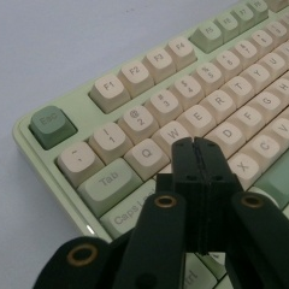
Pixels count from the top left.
Seen from the camera, which is farther off, the spot at pixel (5, 260) or the spot at pixel (272, 40)?
the spot at pixel (272, 40)
please estimate depth for the spot at pixel (211, 194)
Measure in millimeters.
71 mm
What's the camera's distance to the spot at pixel (118, 89) (millimeters)?
152 mm
I'm trying to tell which is farther from the camera, the spot at pixel (180, 182) or the spot at pixel (38, 267).
the spot at pixel (38, 267)
How far does the camera sit from the spot at pixel (219, 116) (millimeters)?
151 mm
